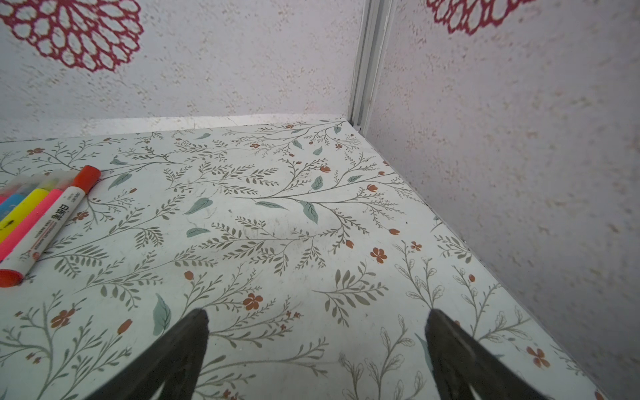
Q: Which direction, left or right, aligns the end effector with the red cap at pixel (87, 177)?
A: Left.
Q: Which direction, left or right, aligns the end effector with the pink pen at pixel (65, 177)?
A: Left.
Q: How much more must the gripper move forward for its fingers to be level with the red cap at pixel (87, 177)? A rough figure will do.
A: 7 inches.
